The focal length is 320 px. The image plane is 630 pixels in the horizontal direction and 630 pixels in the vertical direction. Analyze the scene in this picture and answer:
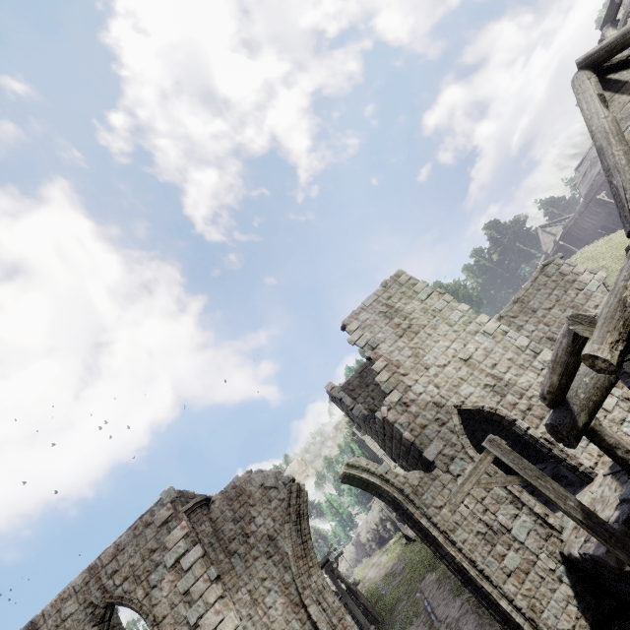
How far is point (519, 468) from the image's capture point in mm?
5777

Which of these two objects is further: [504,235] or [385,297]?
[504,235]

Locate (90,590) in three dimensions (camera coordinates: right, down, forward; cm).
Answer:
(-707, 865, 990)

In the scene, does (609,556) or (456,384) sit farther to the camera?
(456,384)

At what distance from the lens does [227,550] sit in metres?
10.1

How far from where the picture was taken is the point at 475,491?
31.8ft

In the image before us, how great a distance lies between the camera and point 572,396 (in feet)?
20.2

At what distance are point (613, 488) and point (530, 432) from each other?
2308 millimetres

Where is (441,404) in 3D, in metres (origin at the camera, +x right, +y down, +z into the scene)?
(4.55, 3.21, 11.34)

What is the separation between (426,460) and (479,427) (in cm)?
649

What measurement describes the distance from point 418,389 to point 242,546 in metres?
7.93

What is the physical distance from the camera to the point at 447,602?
48.3 ft

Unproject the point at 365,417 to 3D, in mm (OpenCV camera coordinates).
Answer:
(2395, 4860, 14883)

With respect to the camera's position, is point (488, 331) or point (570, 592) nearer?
point (570, 592)

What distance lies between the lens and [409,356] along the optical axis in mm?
12594

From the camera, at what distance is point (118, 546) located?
10.4 m

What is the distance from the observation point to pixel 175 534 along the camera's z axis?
1020cm

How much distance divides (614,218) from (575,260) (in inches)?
727

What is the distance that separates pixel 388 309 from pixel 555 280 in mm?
7975

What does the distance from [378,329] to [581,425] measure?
8.18 metres

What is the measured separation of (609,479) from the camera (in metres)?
8.76

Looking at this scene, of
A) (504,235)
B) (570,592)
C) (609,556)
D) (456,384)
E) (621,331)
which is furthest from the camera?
(504,235)

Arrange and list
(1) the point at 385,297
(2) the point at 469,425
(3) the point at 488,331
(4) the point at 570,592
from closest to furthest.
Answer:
(4) the point at 570,592 → (3) the point at 488,331 → (1) the point at 385,297 → (2) the point at 469,425
